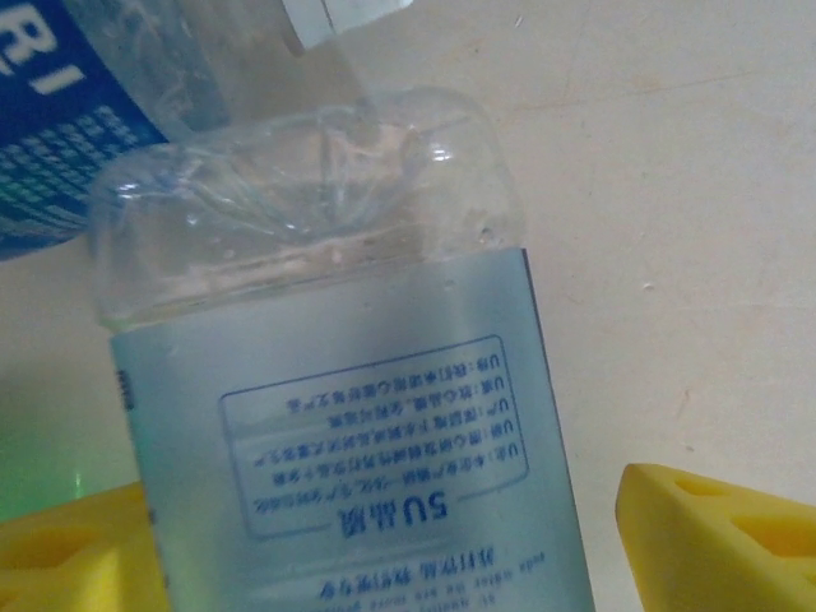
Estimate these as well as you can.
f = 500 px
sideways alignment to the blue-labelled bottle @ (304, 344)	left: 1.3 cm
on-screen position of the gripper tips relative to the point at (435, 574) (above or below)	above
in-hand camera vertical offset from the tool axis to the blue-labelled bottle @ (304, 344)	up: 4.3 cm
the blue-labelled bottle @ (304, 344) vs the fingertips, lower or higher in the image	higher
